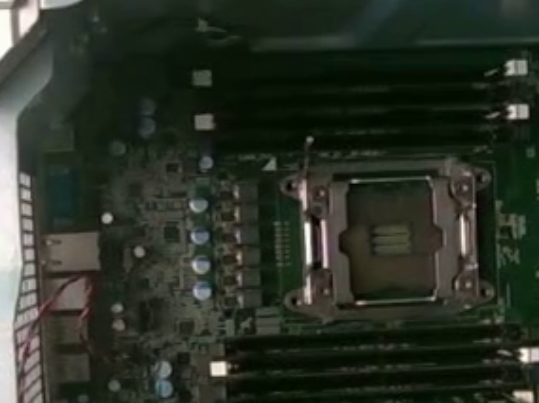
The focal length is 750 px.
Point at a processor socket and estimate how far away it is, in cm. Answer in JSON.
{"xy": [390, 226], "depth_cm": 35.9}
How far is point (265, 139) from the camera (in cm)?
35.7
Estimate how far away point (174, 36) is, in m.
0.319
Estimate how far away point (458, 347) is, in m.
0.360
